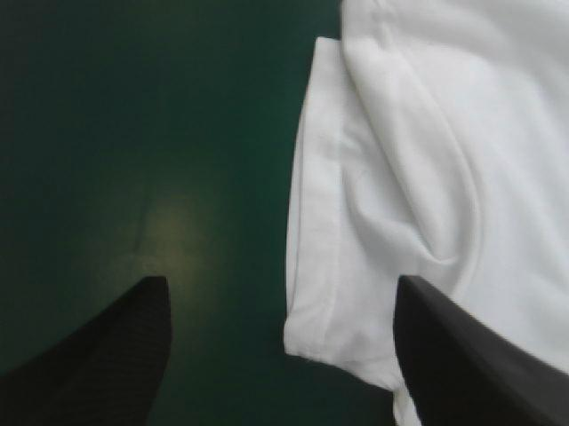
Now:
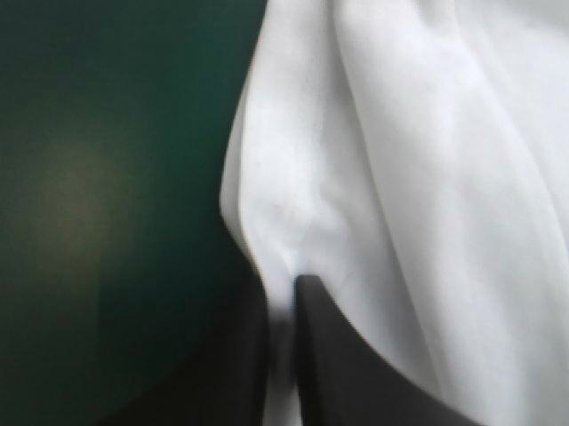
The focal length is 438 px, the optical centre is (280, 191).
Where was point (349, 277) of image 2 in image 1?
[361, 168]
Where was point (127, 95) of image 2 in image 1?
[256, 95]
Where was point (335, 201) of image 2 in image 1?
[352, 134]
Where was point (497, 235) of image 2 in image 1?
[431, 142]
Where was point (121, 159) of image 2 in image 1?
[254, 124]
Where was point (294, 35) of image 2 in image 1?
[328, 62]
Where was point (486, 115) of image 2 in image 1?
[420, 87]
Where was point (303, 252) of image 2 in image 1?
[338, 157]
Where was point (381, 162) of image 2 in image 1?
[372, 113]
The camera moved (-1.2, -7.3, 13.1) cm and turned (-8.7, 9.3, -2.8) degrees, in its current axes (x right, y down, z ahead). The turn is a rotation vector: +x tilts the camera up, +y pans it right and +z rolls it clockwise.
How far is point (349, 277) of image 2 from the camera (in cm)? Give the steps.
Same point in image 1: (361, 168)
Lens distortion: small
Corrected for the turn = (361, 168) rotated by (8.7, -9.3, 2.8) degrees = (292, 103)
Shift in y = 103 - 277 = -174 px
Pixels from centre = 103 - 191 = -88 px
Depth = (focal length · move down - pixels from centre · move ahead) / shift = (438 · (-7.3) - (-88) · 13.1) / (-174) = (-3197.4 - (-1152.8)) / (-174) = -2044.6 / (-174) = 11.8 cm
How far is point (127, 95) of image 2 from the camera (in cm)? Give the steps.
Same point in image 1: (256, 95)
Lens distortion: small
Corrected for the turn = (256, 95) rotated by (8.7, -9.3, 2.8) degrees = (187, 16)
Shift in y = 16 - 95 = -79 px
Pixels from centre = 16 - 191 = -175 px
Depth = (focal length · move down - pixels from centre · move ahead) / shift = (438 · (-7.3) - (-175) · 13.1) / (-79) = (-3197.4 - (-2292.5)) / (-79) = -904.9 / (-79) = 11.5 cm
